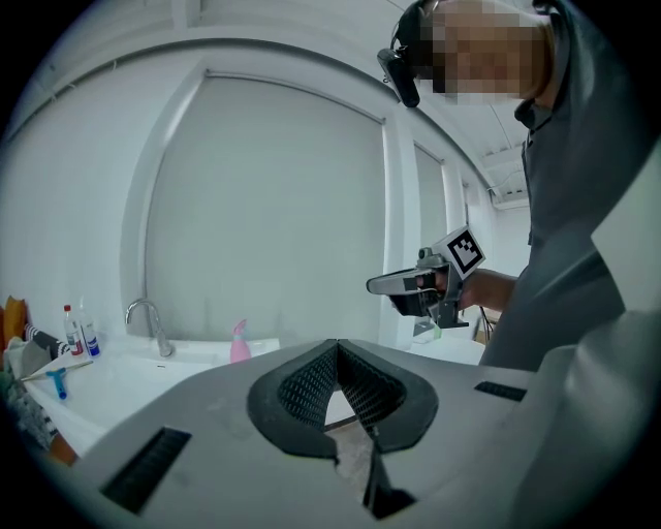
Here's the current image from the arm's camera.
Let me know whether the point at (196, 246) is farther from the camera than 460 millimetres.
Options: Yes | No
Yes

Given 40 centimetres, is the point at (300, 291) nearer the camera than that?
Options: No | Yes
No

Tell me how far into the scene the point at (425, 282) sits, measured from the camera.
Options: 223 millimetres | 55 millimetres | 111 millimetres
223 millimetres

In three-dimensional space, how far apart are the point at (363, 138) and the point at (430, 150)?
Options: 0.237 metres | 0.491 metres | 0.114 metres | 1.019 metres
1.019 metres

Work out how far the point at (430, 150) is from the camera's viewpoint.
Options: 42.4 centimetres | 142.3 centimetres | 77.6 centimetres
142.3 centimetres

